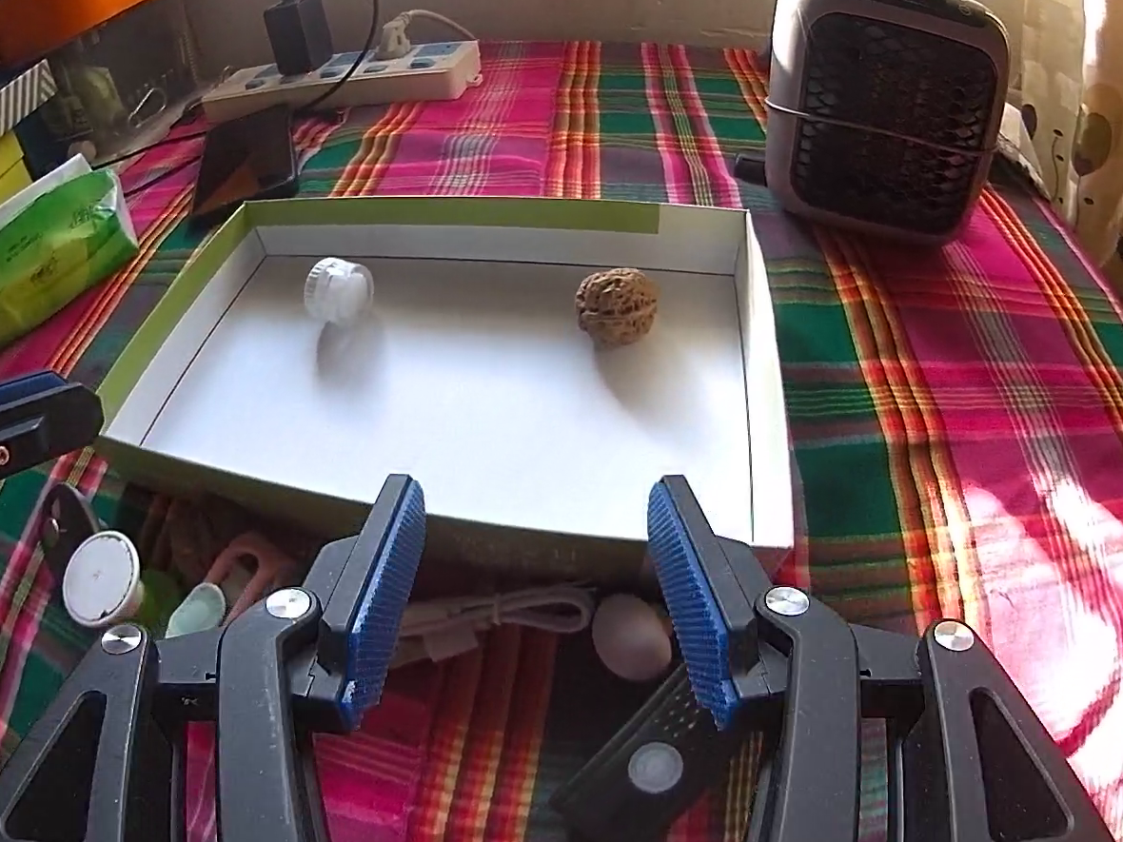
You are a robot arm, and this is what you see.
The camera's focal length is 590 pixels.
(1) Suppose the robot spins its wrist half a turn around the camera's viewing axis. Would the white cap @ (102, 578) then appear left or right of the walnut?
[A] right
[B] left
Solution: [A]
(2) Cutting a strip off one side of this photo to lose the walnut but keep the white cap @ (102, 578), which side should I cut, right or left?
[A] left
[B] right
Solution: [B]
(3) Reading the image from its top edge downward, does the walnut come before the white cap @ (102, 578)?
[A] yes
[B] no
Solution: [A]
